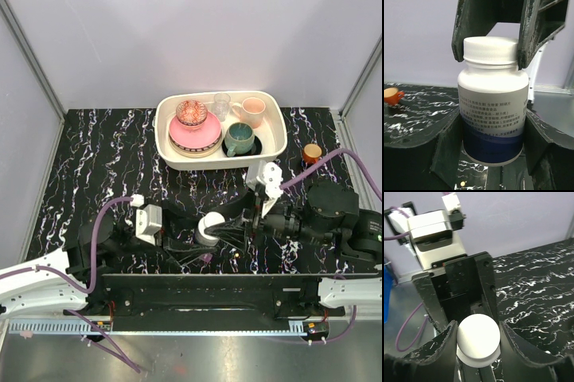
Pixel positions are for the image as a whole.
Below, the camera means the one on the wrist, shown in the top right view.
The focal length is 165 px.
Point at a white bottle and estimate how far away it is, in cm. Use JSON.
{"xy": [493, 101], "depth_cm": 10.0}
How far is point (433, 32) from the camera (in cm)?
71.0
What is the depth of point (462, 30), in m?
0.112
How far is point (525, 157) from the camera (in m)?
0.498
